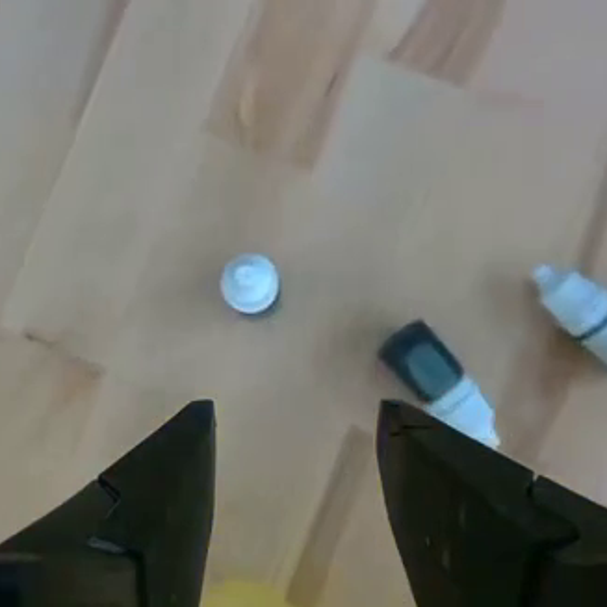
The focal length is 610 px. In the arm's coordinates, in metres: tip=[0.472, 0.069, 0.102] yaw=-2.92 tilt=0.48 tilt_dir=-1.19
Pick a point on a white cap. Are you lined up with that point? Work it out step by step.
White cap: pixel (247, 275)
Where the gripper would land: (305, 417)
Gap right in the picture ≈ -0.016 m
Gap up in the picture ≈ 0.042 m
Picture right, in the arm's axes = (cos(yaw), sin(yaw)) = (cos(-2.92), sin(-2.92)) = (-0.976, -0.220)
Picture up, in the arm's axes = (-sin(yaw), cos(yaw)) = (0.220, -0.976)
Move = gap right × picture right + gap up × picture up = -0.016 × (-0.976, -0.220) + 0.042 × (0.220, -0.976) = (0.025, -0.037) m
Target = tip + move = (0.472, 0.069) + (0.025, -0.037) = (0.497, 0.032) m
Distance to move = √(0.025² + (-0.037)²) = 0.045 m
Lined up (within 0.02 m)? 0.045 ≥ 0.02, so no
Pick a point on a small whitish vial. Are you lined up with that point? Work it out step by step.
Small whitish vial: pixel (416, 355)
Where the gripper would land: (305, 417)
Gap right in the picture ≈ 0.036 m
Gap up in the picture ≈ 0.021 m
Picture right, in the arm's axes = (cos(yaw), sin(yaw)) = (cos(-2.92), sin(-2.92)) = (-0.976, -0.220)
Picture up, in the arm's axes = (-sin(yaw), cos(yaw)) = (0.220, -0.976)
Move = gap right × picture right + gap up × picture up = 0.036 × (-0.976, -0.220) + 0.021 × (0.220, -0.976) = (-0.031, -0.028) m
Target = tip + move = (0.472, 0.069) + (-0.031, -0.028) = (0.441, 0.041) m
Distance to move = √((-0.031)² + (-0.028)²) = 0.042 m
Lined up (within 0.02 m)? 0.042 ≥ 0.02, so no
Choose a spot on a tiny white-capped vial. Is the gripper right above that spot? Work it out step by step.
Tiny white-capped vial: pixel (591, 312)
Where the gripper would land: (305, 417)
Gap right in the picture ≈ 0.093 m
Gap up in the picture ≈ 0.034 m
Picture right, in the arm's axes = (cos(yaw), sin(yaw)) = (cos(-2.92), sin(-2.92)) = (-0.976, -0.220)
Picture up, in the arm's axes = (-sin(yaw), cos(yaw)) = (0.220, -0.976)
Move = gap right × picture right + gap up × picture up = 0.093 × (-0.976, -0.220) + 0.034 × (0.220, -0.976) = (-0.083, -0.054) m
Target = tip + move = (0.472, 0.069) + (-0.083, -0.054) = (0.389, 0.015) m
Distance to move = √((-0.083)² + (-0.054)²) = 0.099 m
Lined up (within 0.02 m)? 0.099 ≥ 0.02, so no
